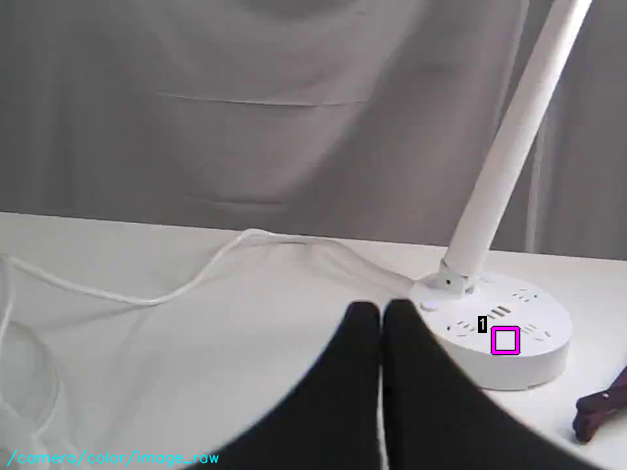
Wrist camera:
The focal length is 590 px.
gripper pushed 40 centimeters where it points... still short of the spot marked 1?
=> no
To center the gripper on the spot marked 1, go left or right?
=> right
